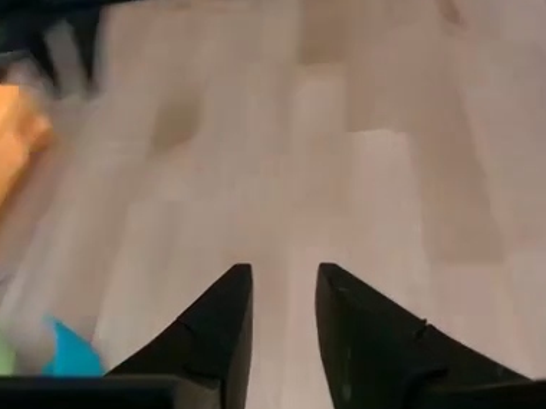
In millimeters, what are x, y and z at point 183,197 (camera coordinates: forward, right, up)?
(391, -77, 6)

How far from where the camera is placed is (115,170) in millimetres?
428

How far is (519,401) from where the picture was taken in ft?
0.134

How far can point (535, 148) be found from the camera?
354 mm

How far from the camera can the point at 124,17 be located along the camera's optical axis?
609 millimetres

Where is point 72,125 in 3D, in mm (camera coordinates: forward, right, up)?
(484, -215, 85)

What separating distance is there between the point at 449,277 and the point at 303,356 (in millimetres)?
106

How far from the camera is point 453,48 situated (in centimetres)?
44.0

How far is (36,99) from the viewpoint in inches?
20.75

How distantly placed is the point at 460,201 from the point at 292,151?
138 mm

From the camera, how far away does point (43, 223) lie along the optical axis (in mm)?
403

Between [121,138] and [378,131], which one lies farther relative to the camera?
[121,138]

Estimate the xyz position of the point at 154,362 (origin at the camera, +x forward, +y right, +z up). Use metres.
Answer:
(0.061, -0.016, -0.021)

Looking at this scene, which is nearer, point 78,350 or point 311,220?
point 78,350

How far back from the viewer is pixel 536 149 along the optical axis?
0.353m

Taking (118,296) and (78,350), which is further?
(118,296)

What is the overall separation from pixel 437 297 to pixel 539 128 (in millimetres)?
166

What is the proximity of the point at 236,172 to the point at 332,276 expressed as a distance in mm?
302

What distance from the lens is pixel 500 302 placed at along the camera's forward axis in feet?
0.947

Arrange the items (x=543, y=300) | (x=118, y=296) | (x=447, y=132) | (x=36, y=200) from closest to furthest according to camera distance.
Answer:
(x=543, y=300)
(x=118, y=296)
(x=447, y=132)
(x=36, y=200)

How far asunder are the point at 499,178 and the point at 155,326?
0.873ft

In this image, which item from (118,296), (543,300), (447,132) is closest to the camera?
(543,300)

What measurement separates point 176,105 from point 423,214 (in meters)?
0.267
